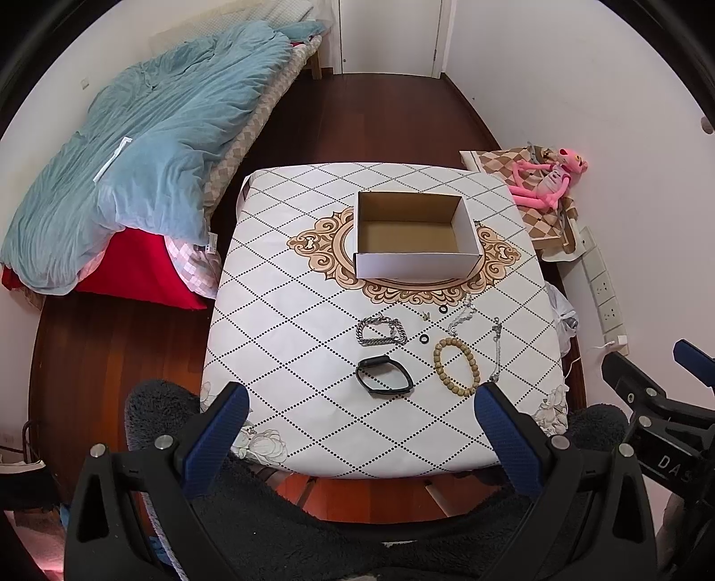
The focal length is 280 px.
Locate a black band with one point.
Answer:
[384, 375]

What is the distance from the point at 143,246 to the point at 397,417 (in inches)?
24.63

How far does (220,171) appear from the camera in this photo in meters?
0.561

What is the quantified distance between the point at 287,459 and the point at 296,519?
8.5 cm

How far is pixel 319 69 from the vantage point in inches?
64.26

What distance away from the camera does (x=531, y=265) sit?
43.4 cm

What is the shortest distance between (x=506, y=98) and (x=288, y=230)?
4.586 feet

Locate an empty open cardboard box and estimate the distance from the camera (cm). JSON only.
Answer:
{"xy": [415, 238], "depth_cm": 44.9}

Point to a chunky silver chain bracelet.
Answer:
[382,332]

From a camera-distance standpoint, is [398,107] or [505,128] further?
[398,107]

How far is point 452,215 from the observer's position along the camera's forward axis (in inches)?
17.55

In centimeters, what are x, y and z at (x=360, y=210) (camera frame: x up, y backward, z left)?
(15.7, -44.1, -0.2)

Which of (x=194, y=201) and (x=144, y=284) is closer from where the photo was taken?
(x=194, y=201)

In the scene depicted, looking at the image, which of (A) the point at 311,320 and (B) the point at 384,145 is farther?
(B) the point at 384,145

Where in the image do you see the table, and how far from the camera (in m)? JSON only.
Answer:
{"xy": [286, 313], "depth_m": 0.399}

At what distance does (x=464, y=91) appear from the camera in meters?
1.449

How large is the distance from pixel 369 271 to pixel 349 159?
103.9cm

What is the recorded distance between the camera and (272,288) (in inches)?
16.32

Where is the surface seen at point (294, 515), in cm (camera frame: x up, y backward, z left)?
(-26.4, -26.0, 8.2)

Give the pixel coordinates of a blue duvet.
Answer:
(148, 143)

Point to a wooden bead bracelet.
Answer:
(455, 366)

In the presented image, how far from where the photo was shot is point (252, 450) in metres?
0.313

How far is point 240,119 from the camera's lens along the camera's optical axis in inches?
22.77
